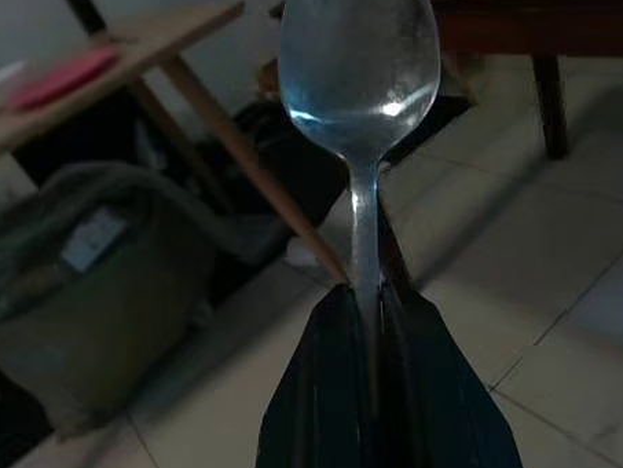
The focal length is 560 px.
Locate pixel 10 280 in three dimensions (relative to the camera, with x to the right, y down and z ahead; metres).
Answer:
(-0.579, 0.088, 1.064)

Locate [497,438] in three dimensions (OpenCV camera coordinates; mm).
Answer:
(23, 26, 71)

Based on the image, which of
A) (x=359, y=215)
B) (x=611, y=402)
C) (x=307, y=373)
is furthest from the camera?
(x=611, y=402)

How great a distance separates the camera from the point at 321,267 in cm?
136.1

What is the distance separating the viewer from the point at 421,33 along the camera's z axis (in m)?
0.125

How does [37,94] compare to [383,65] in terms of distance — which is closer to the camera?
[383,65]

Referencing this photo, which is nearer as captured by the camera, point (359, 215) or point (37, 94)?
point (359, 215)

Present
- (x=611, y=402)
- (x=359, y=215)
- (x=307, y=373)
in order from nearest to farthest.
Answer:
(x=307, y=373) < (x=359, y=215) < (x=611, y=402)

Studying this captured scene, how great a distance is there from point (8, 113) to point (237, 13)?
16.36 inches

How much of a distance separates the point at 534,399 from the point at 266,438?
92.8 cm

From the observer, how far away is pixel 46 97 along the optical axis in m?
0.867

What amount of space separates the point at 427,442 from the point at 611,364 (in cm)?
96.5

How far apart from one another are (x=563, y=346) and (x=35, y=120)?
916mm

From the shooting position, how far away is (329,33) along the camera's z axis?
0.126m

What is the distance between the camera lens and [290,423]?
7.2 centimetres

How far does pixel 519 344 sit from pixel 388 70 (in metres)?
0.953

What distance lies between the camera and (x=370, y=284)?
101 mm

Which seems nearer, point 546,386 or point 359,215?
point 359,215

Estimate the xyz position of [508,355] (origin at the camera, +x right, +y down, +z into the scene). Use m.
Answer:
(0.339, 0.210, 0.974)

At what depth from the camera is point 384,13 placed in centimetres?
12.4

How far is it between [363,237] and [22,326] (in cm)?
109.9

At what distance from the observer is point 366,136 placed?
0.125 m

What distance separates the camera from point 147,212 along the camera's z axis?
1166 millimetres
